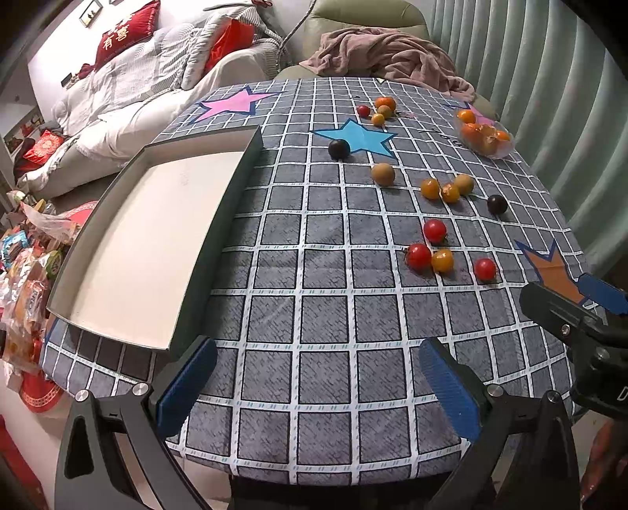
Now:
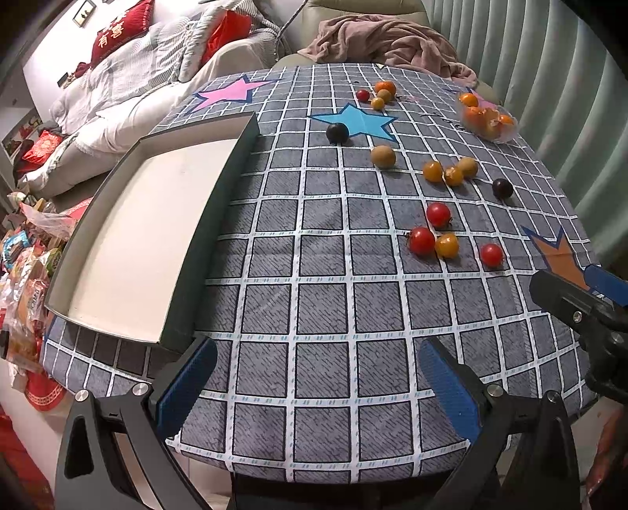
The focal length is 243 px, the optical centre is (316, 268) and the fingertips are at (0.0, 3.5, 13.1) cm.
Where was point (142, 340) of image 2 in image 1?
[149, 347]
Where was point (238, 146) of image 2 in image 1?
[243, 160]
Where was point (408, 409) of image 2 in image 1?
[405, 414]
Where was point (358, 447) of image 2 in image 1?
[359, 450]
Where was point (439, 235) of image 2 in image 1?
[436, 250]
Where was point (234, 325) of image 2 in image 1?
[240, 334]
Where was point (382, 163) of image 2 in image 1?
[382, 180]
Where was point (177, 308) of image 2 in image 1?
[185, 317]
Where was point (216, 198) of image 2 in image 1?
[223, 211]
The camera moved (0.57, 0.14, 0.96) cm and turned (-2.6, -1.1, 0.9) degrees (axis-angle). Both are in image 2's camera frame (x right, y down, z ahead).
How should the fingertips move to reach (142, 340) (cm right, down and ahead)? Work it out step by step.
In image 1: (149, 347)
Lens distortion: too large to triangulate
Estimated depth ≈ 11.8 cm
Right of the camera ≈ -10.9 cm
Down from the camera ≈ 4.5 cm
From the fingertips = (right, down, depth) - fingertips = (-10.9, 4.5, 11.8) - (0.0, 3.5, 13.1) = (-10.9, 1.0, -1.3) cm
Between the fingers? no
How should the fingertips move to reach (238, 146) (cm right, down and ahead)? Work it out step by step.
In image 1: (243, 160)
Lens distortion: too large to triangulate
Estimated depth ≈ 22.2 cm
Right of the camera ≈ -8.2 cm
Down from the camera ≈ -12.8 cm
From the fingertips = (right, down, depth) - fingertips = (-8.2, -12.8, 22.2) - (0.0, 3.5, 13.1) = (-8.2, -16.3, 9.1) cm
Between the fingers? no
